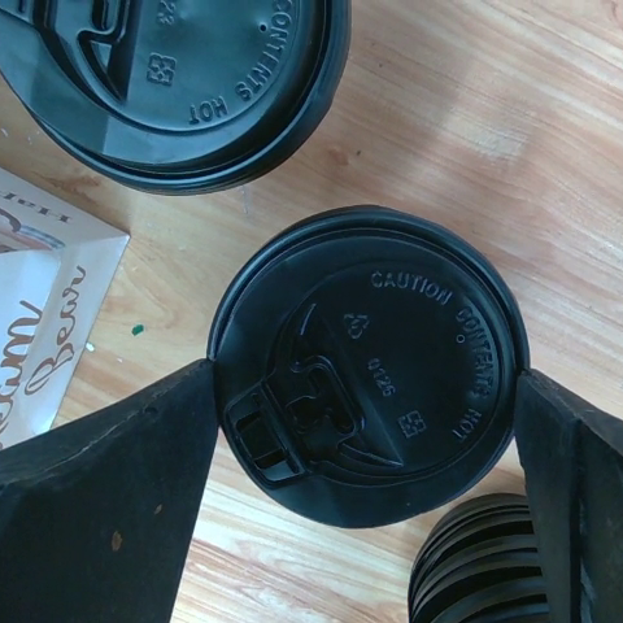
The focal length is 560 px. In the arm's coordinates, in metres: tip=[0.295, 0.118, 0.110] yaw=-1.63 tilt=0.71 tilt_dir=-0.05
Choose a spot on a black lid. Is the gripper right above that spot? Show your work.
Black lid: pixel (367, 338)
Going straight down, the gripper lands at: (365, 375)
Offset right in the picture: about 0.000 m
Offset up in the picture: about 0.011 m
Picture right, in the arm's axes = (cos(yaw), sin(yaw)) = (cos(-1.63), sin(-1.63)) = (-0.059, -0.998)
Picture up, in the arm's axes = (-sin(yaw), cos(yaw)) = (0.998, -0.059)
Move = offset right * picture right + offset up * picture up = 0.000 * (-0.059, -0.998) + 0.011 * (0.998, -0.059) = (0.011, -0.001) m
New position = tip + move = (0.295, 0.118) + (0.011, -0.001) = (0.306, 0.117) m
Length of the move = sqrt(0.011^2 + (-0.001)^2) = 0.011 m
Lined up (within 0.02 m)? 0.011 < 0.02, so yes
